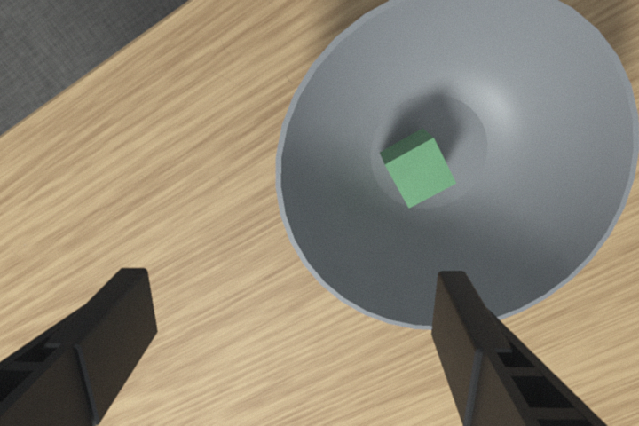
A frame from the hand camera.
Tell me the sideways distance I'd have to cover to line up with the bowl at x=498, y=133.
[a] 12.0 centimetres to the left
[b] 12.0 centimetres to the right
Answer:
b
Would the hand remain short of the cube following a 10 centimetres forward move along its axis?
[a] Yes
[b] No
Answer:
a
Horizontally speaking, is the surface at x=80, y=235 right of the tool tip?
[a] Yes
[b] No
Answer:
b
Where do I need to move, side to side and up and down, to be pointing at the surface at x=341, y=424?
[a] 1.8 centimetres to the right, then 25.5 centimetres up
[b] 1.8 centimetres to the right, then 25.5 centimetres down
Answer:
b
